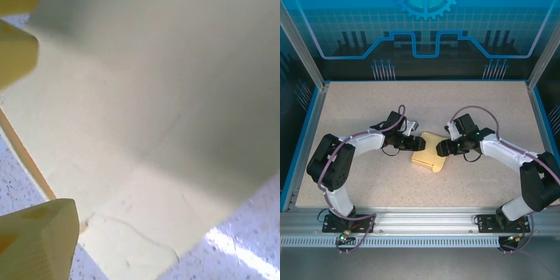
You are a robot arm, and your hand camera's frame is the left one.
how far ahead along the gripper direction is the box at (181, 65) about 0.051 metres
